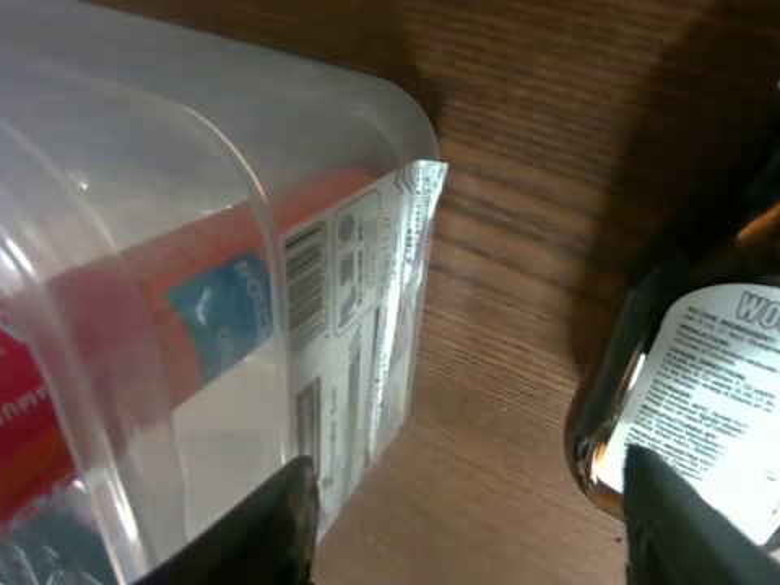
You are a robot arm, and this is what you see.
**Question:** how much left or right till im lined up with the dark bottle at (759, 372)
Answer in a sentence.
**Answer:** Lining my fingers up with the dark bottle at (759, 372) takes a sideways move of 5.3 cm right.

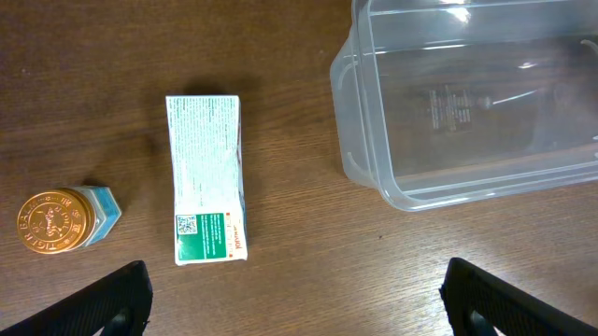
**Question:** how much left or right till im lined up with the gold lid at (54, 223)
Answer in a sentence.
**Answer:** Lining my fingers up with the gold lid at (54, 223) takes a sideways move of 14.5 cm left.

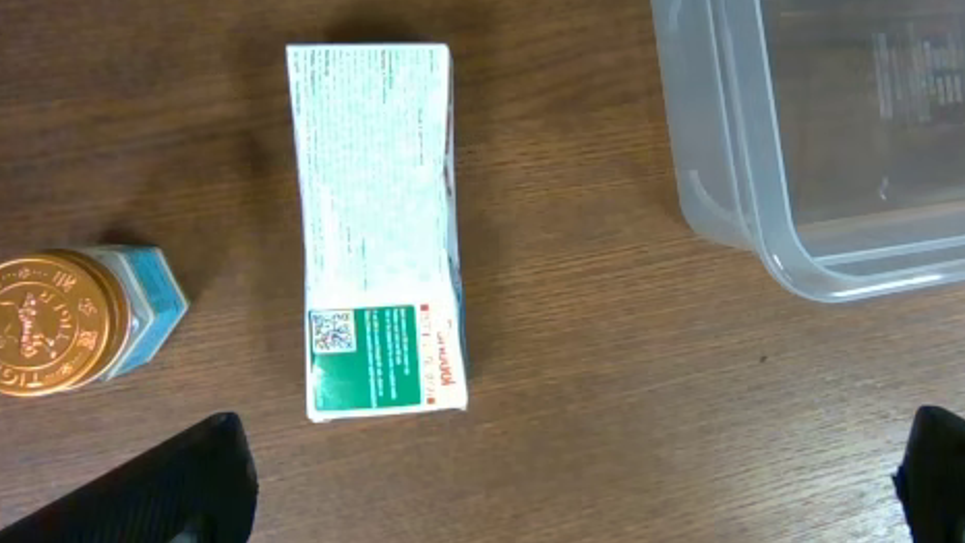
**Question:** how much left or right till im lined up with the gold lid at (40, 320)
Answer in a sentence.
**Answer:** Lining my fingers up with the gold lid at (40, 320) takes a sideways move of 14.5 cm left.

